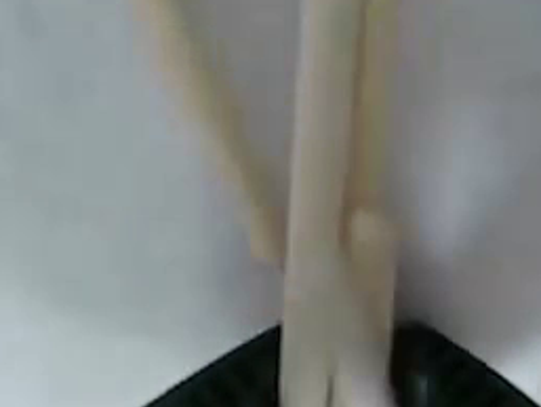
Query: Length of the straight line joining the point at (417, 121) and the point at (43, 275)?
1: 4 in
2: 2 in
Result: 2
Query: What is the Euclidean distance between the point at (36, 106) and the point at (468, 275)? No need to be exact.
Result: 2 in.
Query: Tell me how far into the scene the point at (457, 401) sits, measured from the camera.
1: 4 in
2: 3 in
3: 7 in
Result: 1
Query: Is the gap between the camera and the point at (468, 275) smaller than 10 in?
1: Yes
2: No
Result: 1
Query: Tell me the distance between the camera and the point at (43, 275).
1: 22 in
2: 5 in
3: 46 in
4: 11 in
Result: 2
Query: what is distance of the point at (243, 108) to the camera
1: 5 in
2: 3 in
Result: 1
